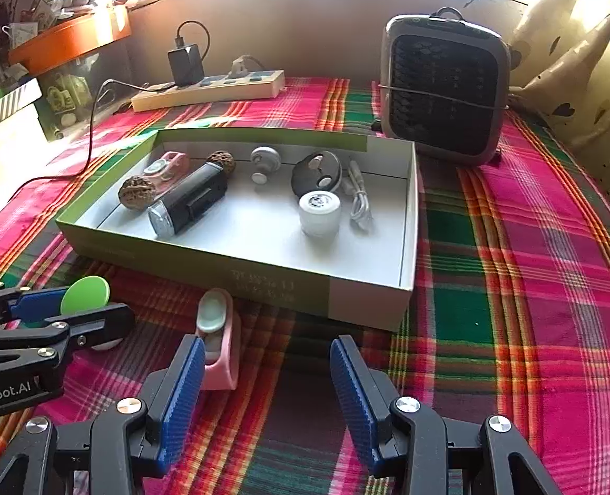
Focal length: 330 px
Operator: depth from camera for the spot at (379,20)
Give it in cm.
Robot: 45.0 centimeters
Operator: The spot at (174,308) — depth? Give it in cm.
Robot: 17.7 centimeters
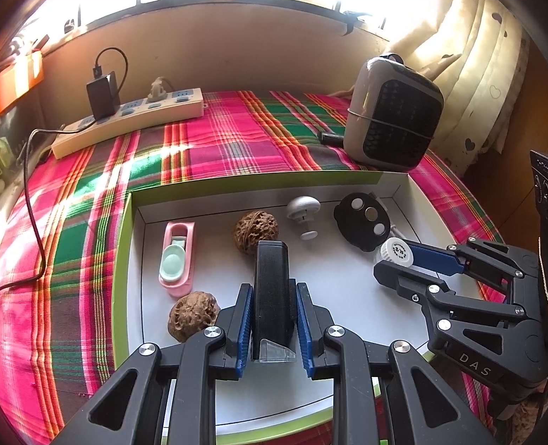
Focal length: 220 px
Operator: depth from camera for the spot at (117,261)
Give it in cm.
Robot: 9.2 centimeters
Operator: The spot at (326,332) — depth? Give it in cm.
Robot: 7.6 centimeters
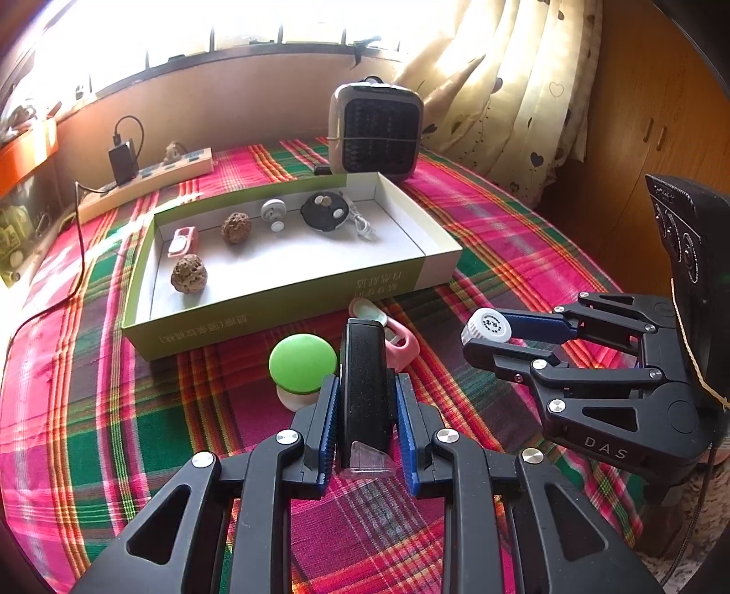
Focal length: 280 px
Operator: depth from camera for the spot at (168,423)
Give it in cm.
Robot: 12.5 centimeters
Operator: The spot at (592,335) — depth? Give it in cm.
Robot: 13.1 centimeters
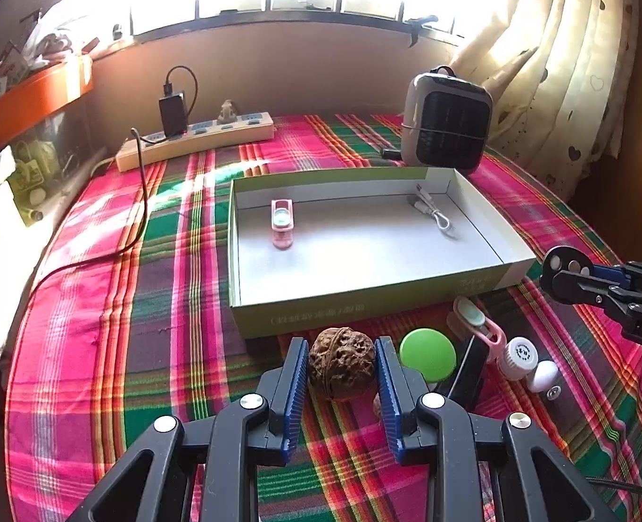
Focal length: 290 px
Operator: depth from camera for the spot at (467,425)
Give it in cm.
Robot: 6.1 centimeters
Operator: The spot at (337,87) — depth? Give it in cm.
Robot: 53.0 centimeters
